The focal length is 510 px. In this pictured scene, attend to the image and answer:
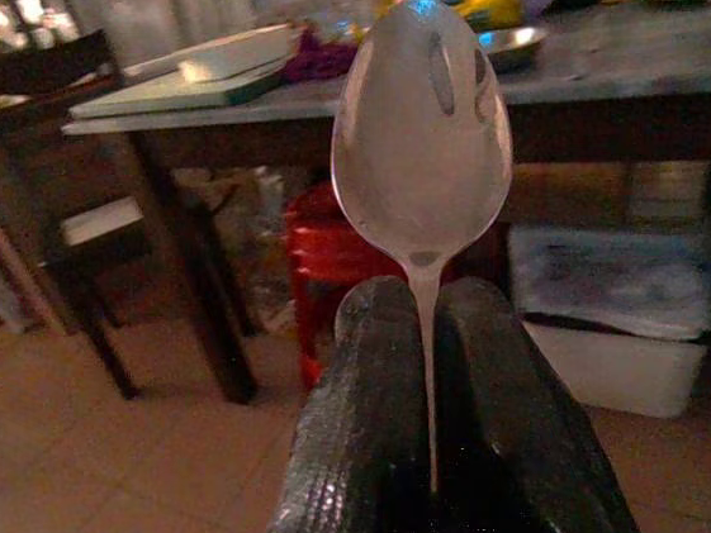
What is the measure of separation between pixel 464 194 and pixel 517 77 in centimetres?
51.2

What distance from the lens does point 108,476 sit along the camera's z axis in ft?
3.485

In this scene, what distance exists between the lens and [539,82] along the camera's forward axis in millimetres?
521

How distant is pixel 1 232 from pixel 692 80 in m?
1.533

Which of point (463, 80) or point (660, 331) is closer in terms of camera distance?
point (463, 80)

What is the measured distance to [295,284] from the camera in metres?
1.006

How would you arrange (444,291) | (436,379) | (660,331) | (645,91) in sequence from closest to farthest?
(436,379)
(444,291)
(645,91)
(660,331)

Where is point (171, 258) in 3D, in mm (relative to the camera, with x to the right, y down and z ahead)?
(-354, -15, 1003)

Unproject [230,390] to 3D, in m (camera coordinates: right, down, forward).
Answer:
(-0.284, 0.282, 1.175)

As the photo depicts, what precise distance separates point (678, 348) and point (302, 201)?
69.8 cm

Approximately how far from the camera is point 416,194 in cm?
11.1

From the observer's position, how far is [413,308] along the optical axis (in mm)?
87

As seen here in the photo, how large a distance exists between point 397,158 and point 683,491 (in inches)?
38.01

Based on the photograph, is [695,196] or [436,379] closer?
[436,379]

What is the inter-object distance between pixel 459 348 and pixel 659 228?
1055 mm

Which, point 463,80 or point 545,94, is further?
point 545,94

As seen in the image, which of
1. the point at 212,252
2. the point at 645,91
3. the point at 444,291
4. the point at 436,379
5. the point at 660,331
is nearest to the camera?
the point at 436,379

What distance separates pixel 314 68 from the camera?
2.588ft

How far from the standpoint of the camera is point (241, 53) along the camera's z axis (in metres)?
0.840

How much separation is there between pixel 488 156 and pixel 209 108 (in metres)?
0.726

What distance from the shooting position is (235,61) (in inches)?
32.85

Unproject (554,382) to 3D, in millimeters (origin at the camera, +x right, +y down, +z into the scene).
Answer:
(27, 16, 69)

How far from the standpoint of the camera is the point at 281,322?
132.2 centimetres
